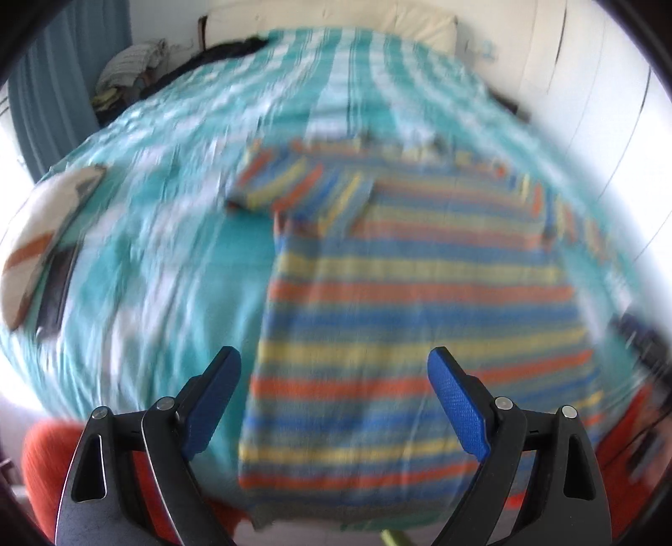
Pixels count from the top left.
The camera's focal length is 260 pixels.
Q1. How far is it from the point at (x=304, y=309) over to the point at (x=263, y=356), in inches? Don't use digits.
A1. two inches

Q2. Give me the depth of the point at (x=164, y=86). (in inches) Don't use digits.
A2. thirty-nine inches

Q3. distance from camera to the point at (x=510, y=313), in inches? Don't use digits.
A3. nine inches

Q4. distance camera the point at (x=263, y=356)
(in inches) Don't use digits.
A4. eight inches

Q5. Would you say the point at (x=422, y=74) lies more than 66 inches from where the camera is? (yes/no)
A5. no

Q6. Camera-to-point at (x=459, y=423) range, in inches? Don't use digits.
A6. three inches

Q7. In this picture, how far from the camera is the point at (x=304, y=309), in inches? Don't use digits.
A7. nine inches

Q8. What depth would a depth sensor at the camera report for the point at (x=129, y=224), in inches? Don't use digits.
A8. eleven inches

